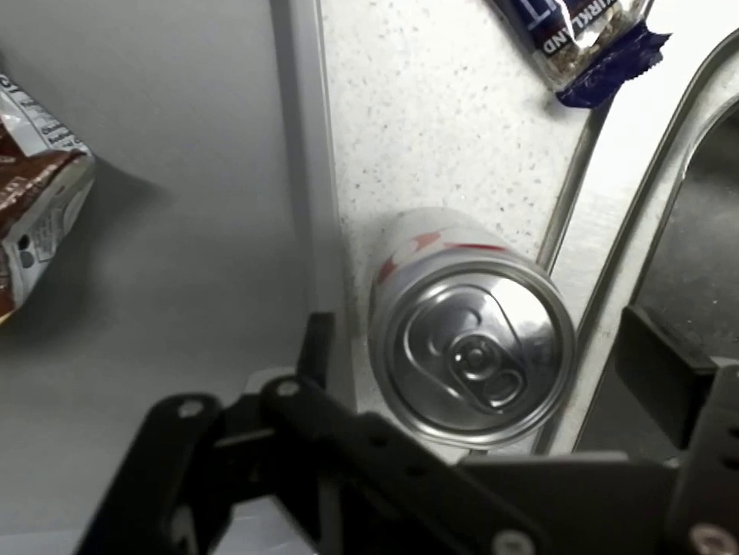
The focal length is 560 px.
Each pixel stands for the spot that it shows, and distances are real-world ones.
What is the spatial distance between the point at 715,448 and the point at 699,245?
33.4 cm

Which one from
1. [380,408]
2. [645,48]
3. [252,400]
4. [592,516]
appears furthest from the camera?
[380,408]

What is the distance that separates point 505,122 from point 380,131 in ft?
0.171

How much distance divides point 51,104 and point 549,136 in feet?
0.675

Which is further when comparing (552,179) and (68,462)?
(68,462)

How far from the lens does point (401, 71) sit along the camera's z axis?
0.229m

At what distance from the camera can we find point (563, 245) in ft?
0.808

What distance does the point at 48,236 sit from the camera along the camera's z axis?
0.212 metres

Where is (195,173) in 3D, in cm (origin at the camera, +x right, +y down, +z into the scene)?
(-7.3, -4.4, 23.7)

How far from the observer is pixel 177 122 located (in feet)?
0.760

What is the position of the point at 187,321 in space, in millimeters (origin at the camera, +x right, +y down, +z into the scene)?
(-82, 20, 253)

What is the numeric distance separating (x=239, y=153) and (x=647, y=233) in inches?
7.12

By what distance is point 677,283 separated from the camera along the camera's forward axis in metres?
0.379

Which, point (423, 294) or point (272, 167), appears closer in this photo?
point (423, 294)

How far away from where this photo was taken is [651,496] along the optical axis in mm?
86

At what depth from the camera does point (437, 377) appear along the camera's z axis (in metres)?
0.150

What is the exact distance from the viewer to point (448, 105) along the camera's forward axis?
0.232 m

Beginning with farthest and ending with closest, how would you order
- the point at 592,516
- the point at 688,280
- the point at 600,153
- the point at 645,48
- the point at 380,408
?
the point at 688,280, the point at 380,408, the point at 600,153, the point at 645,48, the point at 592,516

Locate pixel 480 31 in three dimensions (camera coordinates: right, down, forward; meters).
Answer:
(0.045, -0.099, 0.225)

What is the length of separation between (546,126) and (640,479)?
176 mm

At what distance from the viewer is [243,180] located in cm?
23.8

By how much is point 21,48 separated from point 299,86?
11.4cm
